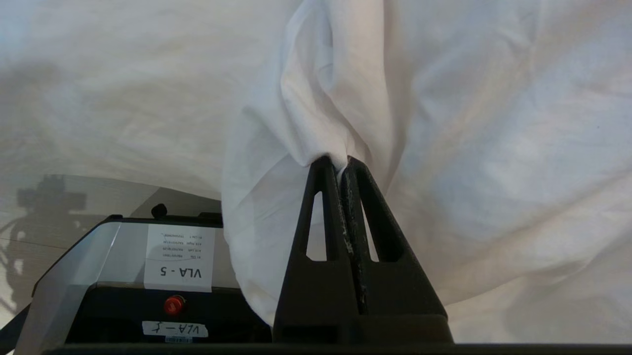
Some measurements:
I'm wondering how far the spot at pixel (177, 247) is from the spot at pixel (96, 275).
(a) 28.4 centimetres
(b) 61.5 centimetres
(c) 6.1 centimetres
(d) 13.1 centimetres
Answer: d
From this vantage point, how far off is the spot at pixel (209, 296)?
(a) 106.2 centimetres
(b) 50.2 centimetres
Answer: b
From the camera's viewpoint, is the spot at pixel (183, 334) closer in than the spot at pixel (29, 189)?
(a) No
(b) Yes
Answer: b
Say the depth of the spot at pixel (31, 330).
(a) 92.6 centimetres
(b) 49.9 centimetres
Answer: b
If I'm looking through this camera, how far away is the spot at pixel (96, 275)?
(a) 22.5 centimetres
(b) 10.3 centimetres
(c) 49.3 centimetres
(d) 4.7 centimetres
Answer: c
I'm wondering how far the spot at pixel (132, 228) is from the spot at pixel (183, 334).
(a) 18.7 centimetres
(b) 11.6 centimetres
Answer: a
